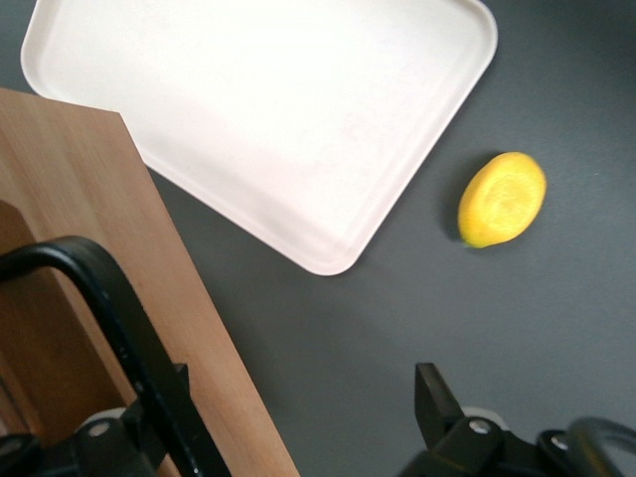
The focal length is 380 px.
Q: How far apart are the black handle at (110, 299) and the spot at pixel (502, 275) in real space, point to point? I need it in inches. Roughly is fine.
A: 13 in
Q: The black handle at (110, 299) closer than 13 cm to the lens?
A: Yes
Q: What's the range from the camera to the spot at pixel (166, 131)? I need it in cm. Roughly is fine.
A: 37 cm
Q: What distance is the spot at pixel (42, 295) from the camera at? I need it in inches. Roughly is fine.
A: 5 in
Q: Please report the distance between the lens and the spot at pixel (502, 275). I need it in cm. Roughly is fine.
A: 36 cm
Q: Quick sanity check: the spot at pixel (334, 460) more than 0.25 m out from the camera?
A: Yes
